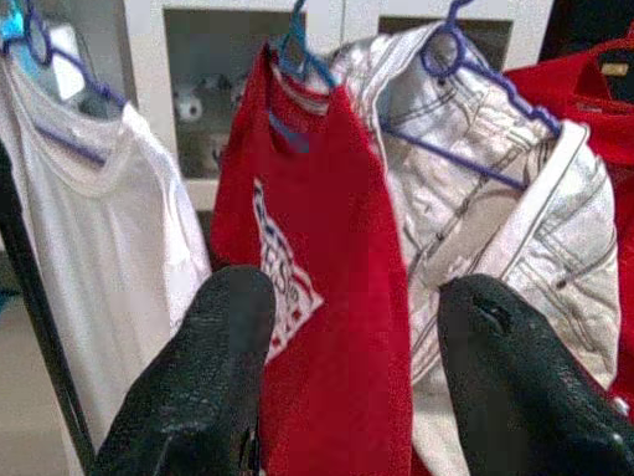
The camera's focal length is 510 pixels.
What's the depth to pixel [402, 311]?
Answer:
34 centimeters.
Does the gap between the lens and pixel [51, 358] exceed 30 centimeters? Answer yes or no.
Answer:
Yes.
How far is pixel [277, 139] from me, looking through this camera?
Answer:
43 centimeters.
